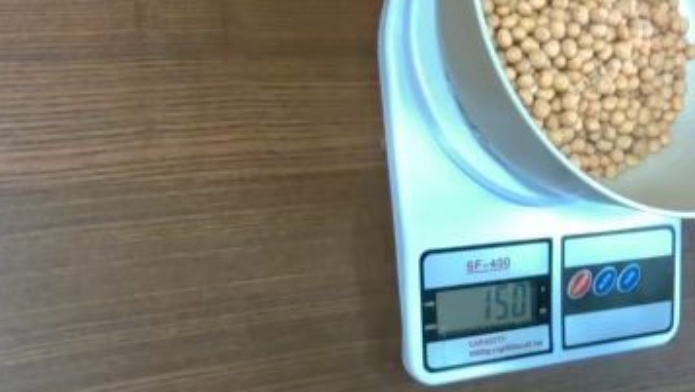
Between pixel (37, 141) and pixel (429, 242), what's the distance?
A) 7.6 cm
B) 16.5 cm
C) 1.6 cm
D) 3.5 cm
B) 16.5 cm
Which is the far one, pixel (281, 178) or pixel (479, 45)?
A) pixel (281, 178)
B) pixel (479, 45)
A) pixel (281, 178)
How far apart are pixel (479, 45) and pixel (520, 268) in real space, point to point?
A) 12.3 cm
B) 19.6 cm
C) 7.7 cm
A) 12.3 cm
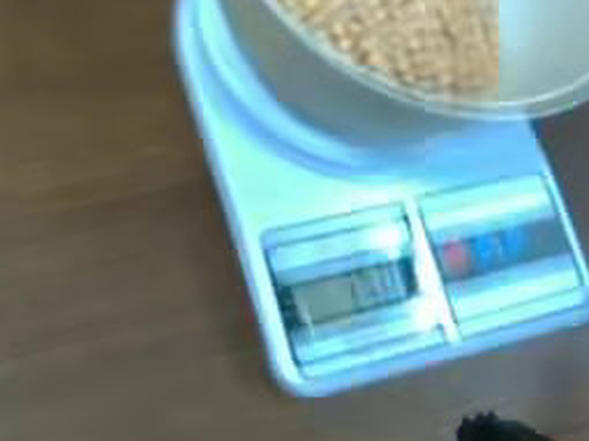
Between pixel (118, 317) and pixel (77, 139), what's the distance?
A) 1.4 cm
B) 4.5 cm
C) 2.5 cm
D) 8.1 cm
D) 8.1 cm
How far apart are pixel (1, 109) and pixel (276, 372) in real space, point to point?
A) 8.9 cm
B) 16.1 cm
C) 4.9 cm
B) 16.1 cm
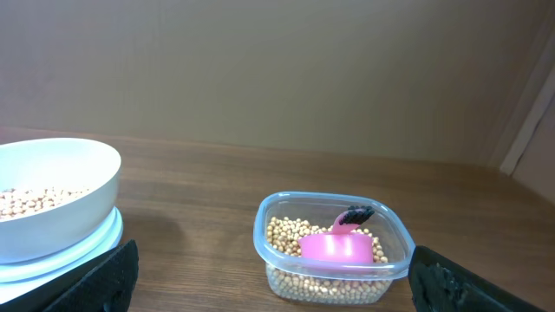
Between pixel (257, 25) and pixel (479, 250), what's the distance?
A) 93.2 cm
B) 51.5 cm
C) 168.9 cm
B) 51.5 cm
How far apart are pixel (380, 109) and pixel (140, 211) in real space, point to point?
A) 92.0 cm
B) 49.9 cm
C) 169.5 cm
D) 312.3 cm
B) 49.9 cm
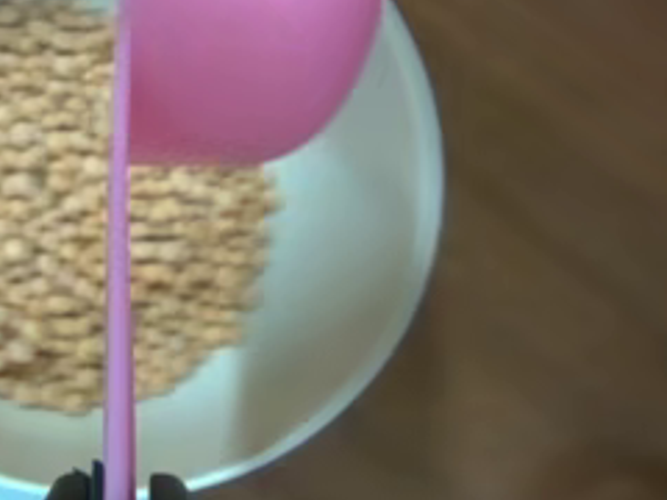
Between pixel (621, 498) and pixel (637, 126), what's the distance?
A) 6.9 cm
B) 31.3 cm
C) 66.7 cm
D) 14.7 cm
D) 14.7 cm
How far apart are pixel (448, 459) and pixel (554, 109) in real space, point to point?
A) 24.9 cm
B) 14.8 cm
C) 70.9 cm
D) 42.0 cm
B) 14.8 cm
